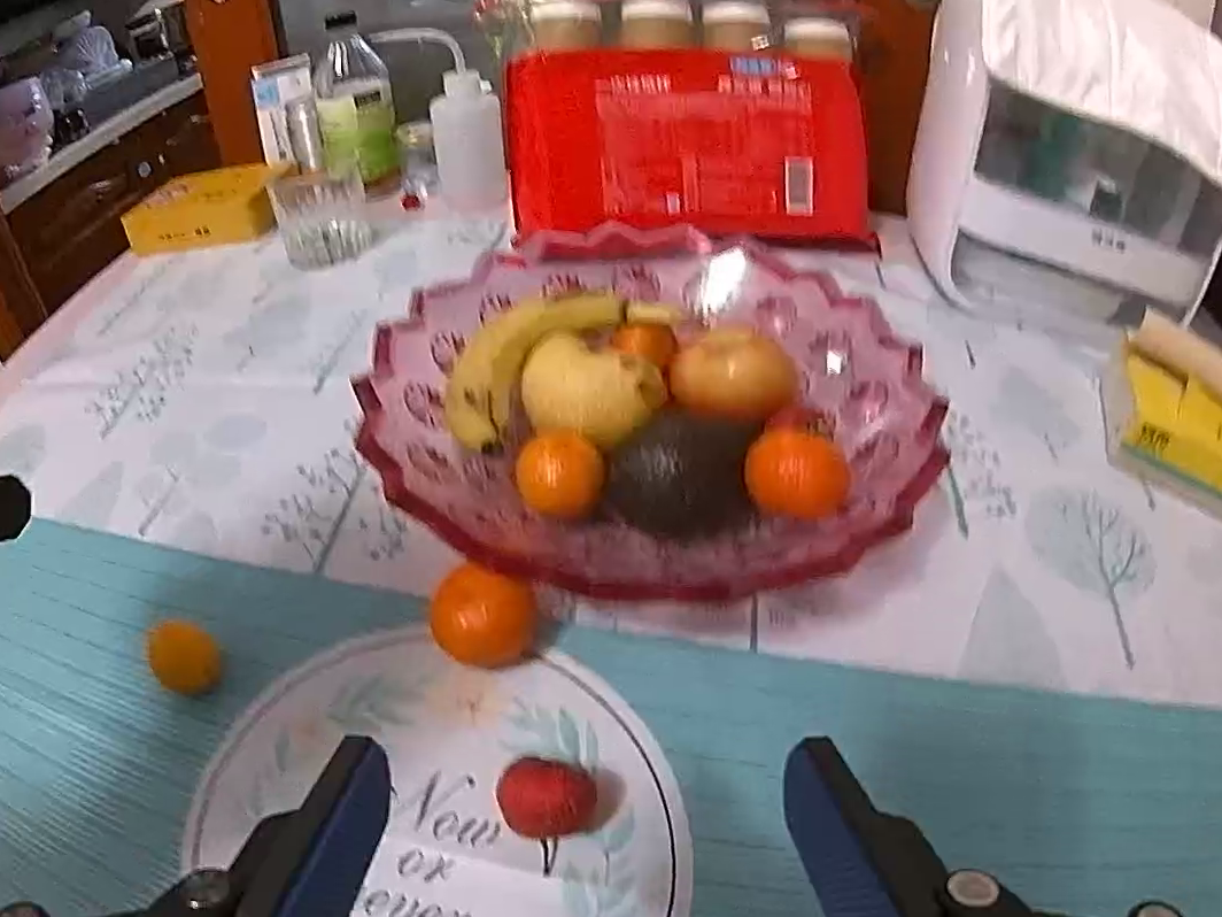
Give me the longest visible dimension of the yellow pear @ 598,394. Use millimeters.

Approximately 66 millimeters

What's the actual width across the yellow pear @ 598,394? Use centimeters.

Approximately 4.2 centimeters

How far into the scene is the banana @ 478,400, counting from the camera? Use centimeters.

Approximately 31.4 centimeters

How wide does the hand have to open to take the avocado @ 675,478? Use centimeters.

Approximately 6.0 centimeters

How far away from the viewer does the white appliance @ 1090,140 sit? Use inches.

Approximately 13.0 inches

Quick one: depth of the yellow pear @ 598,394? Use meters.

Approximately 0.317 meters

